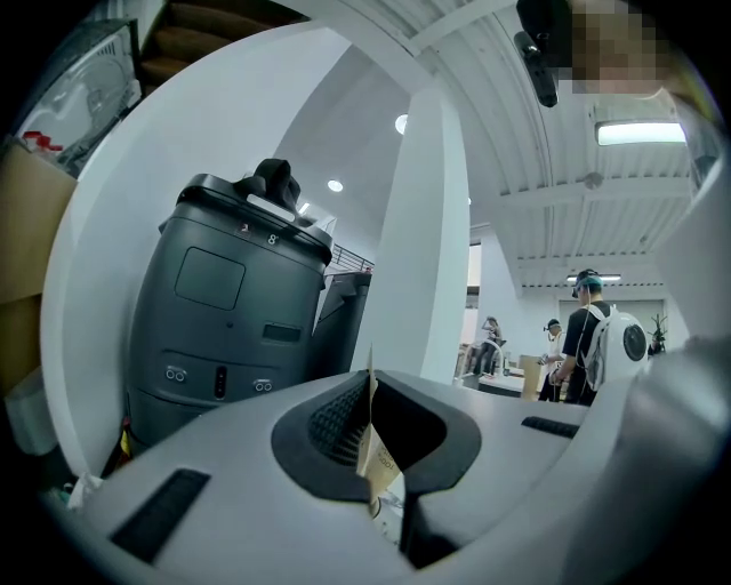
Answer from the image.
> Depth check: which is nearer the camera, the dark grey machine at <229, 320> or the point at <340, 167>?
Should be the dark grey machine at <229, 320>.
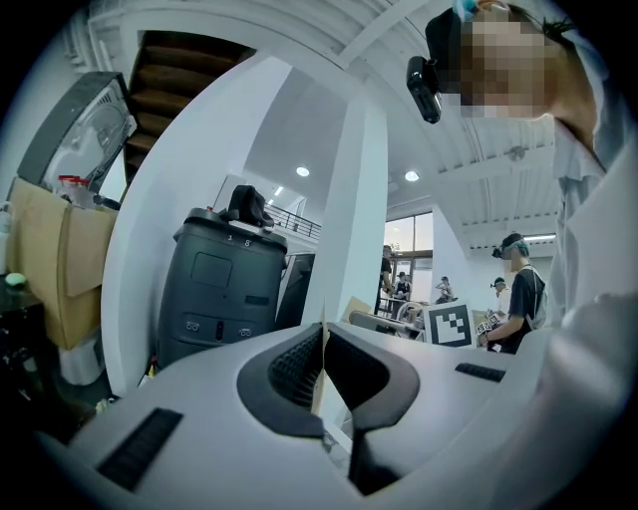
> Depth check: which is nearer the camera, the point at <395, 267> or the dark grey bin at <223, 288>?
Should be the dark grey bin at <223, 288>.
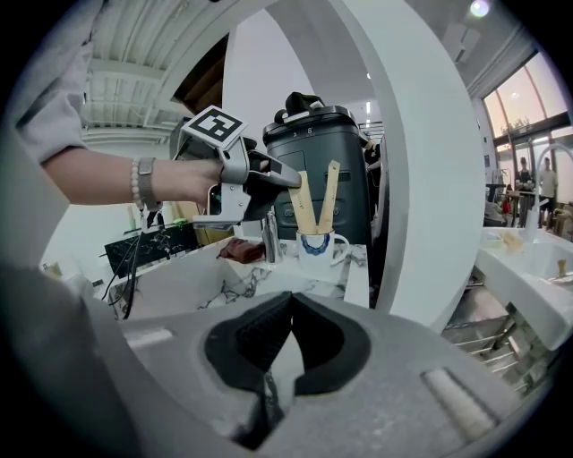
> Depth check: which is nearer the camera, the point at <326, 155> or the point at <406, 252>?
Should be the point at <406, 252>.
